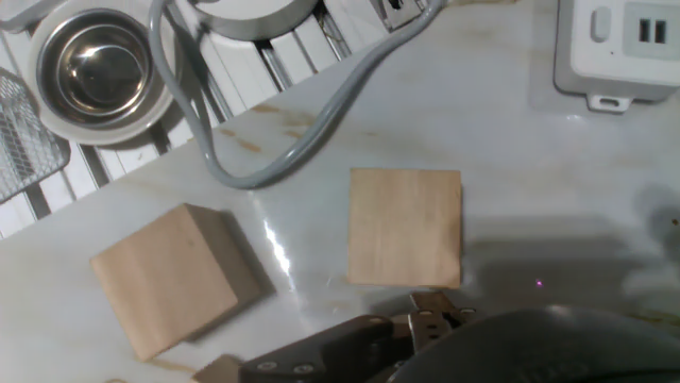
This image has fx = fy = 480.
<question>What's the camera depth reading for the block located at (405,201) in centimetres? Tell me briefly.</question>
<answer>25.0 centimeters from the camera.</answer>
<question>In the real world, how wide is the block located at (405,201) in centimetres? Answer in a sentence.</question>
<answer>It's about 5.8 centimeters across.</answer>
